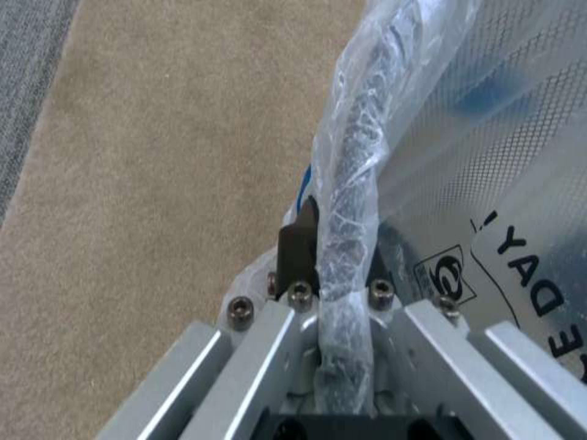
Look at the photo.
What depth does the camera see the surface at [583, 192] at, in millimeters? 173 millimeters
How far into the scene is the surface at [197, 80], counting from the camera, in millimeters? 441 millimeters
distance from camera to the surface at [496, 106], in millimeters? 192 millimeters
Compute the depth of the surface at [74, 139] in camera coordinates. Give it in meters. 0.391 meters
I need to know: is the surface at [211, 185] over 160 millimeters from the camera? yes
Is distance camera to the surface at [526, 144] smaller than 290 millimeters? yes
